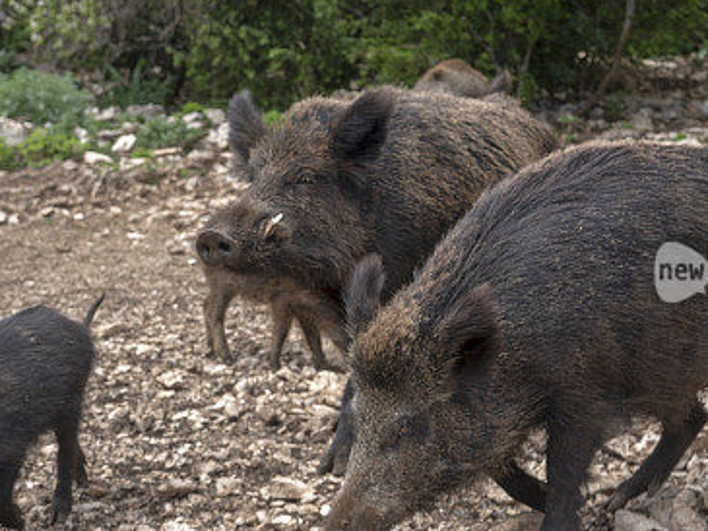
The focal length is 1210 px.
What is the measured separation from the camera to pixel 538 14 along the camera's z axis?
413 inches

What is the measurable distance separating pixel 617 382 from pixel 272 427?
6.45 feet

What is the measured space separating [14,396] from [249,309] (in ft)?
8.63

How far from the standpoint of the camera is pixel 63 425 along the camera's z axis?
182 inches

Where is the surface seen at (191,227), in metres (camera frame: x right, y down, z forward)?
(-1.12, -0.26, 8.29)

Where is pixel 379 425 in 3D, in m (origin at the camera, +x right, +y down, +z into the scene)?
(0.08, 0.49, 3.68)

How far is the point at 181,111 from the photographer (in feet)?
36.4

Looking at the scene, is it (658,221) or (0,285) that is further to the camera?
(0,285)

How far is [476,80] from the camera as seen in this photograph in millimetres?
8609

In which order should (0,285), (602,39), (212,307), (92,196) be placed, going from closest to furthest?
(212,307) < (0,285) < (92,196) < (602,39)

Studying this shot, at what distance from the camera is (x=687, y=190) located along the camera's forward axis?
3896 millimetres

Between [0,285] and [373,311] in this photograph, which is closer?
[373,311]

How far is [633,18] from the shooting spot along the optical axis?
1072 cm

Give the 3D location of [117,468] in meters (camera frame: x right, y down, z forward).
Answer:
(-0.98, 0.84, 5.01)

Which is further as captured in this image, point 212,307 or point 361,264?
point 212,307

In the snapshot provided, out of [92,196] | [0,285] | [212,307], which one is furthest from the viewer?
[92,196]

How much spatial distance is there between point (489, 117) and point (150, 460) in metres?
2.03

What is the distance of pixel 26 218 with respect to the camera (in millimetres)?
8731

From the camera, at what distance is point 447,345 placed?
11.6 feet

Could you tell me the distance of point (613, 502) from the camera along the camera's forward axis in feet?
14.0

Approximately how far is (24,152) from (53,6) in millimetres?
2482

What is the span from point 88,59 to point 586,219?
32.4ft

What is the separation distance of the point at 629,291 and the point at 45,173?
6.64 meters
